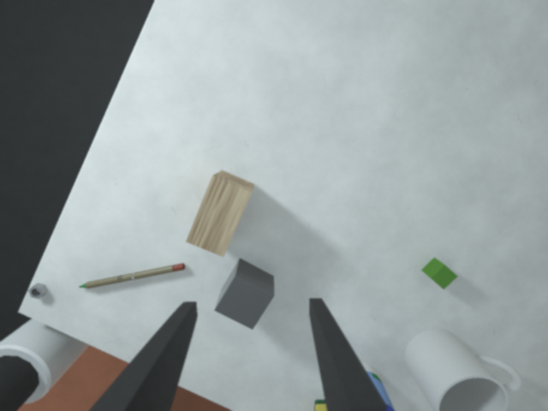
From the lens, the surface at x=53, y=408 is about 58.2 cm away.
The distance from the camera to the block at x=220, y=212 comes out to 28.7 cm.
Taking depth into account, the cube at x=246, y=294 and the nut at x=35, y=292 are 27.3 cm apart.
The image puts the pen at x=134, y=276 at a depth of 35.3 cm.
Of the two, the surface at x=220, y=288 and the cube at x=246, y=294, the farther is the surface at x=220, y=288.
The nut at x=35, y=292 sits 36.2 cm from the camera.
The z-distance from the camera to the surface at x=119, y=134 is 32.4 cm.
